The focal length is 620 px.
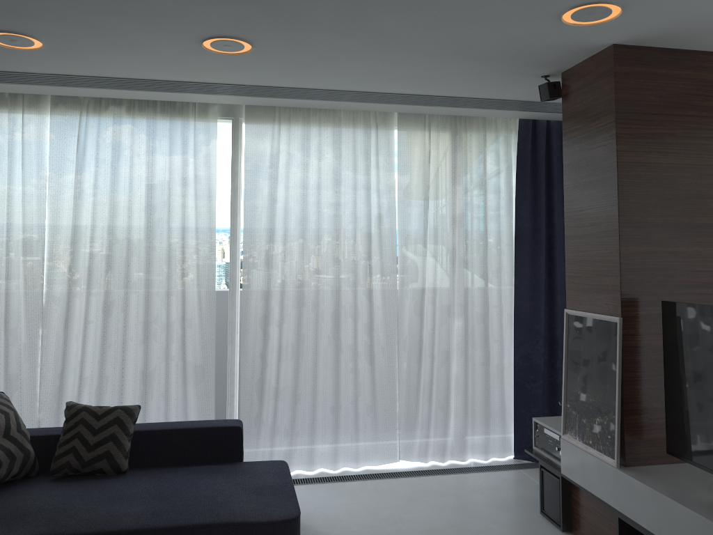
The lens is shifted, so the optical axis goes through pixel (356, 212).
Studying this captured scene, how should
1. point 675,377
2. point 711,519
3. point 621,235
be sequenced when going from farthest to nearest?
point 621,235 → point 675,377 → point 711,519

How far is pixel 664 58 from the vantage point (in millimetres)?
3107

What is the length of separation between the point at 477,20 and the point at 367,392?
108 inches

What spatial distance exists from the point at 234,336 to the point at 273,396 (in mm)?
497

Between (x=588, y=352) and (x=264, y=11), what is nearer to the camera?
(x=264, y=11)

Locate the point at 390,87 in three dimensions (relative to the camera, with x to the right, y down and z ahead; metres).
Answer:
(0.22, -0.78, 3.85)

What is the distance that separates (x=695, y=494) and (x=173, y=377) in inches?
123

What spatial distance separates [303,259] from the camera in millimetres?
4320

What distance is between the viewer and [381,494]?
12.7 ft

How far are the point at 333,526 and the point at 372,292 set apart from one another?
156 cm

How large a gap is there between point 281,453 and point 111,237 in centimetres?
188

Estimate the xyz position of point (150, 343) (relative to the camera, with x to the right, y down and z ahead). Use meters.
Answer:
(-1.39, 0.88, 4.14)

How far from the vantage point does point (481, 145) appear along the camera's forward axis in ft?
15.3

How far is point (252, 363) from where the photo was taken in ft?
14.0

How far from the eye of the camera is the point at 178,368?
166 inches

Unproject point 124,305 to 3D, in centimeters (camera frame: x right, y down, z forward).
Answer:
(-156, 63, 415)

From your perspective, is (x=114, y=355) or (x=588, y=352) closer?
(x=588, y=352)

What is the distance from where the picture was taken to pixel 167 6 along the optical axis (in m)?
2.62

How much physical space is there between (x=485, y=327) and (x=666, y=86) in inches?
85.1

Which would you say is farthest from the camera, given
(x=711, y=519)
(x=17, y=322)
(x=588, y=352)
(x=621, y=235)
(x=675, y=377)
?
(x=17, y=322)

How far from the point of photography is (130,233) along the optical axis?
13.7ft

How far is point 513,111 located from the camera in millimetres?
4486

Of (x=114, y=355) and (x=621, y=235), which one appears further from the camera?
(x=114, y=355)
